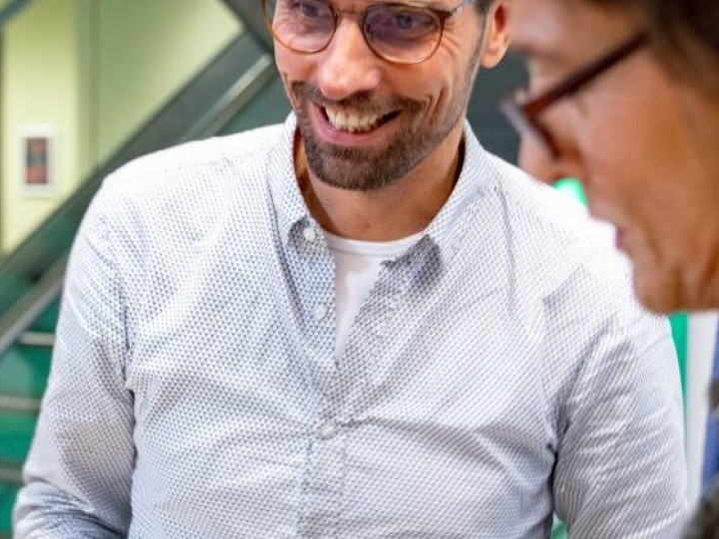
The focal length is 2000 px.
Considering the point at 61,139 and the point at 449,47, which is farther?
the point at 61,139

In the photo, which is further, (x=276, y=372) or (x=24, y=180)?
(x=24, y=180)

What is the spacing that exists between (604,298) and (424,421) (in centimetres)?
20

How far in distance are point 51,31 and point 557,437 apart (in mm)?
6261

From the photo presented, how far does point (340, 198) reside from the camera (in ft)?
5.79

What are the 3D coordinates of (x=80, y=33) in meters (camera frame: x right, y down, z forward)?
(-1.05, -0.89, 7.73)

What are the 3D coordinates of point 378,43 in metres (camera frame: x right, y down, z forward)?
(0.02, -0.19, 1.67)

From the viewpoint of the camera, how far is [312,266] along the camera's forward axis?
5.66ft

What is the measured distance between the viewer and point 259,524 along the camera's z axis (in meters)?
1.69

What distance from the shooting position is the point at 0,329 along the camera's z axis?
684 centimetres

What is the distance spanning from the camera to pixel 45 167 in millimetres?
9453

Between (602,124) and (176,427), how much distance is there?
1021 mm

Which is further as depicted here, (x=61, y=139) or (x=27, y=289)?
(x=61, y=139)

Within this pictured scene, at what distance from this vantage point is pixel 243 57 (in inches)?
299

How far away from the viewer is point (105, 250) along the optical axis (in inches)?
70.5

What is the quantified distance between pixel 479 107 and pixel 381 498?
14.9 feet

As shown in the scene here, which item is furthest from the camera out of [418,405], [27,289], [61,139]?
[61,139]

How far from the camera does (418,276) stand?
174cm

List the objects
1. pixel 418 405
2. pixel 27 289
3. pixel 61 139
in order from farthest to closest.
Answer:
pixel 61 139 → pixel 27 289 → pixel 418 405

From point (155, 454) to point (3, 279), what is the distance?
19.2ft

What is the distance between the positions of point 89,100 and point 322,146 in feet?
20.8

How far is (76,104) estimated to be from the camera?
328 inches

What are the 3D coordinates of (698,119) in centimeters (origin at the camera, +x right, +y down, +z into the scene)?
(12, -5, 70)
